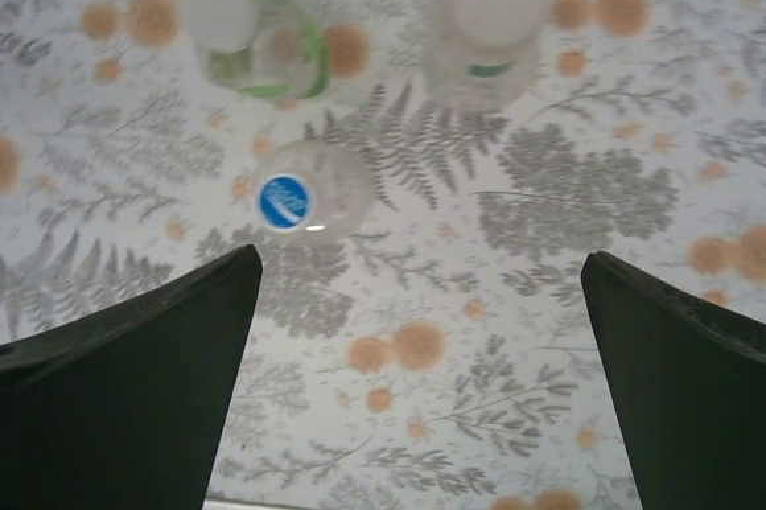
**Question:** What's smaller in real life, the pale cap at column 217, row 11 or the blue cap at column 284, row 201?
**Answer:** the blue cap

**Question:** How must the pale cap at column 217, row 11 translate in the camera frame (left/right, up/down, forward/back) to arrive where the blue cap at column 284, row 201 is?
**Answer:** 3.1 cm to the right, then 8.9 cm down, then 0.3 cm forward

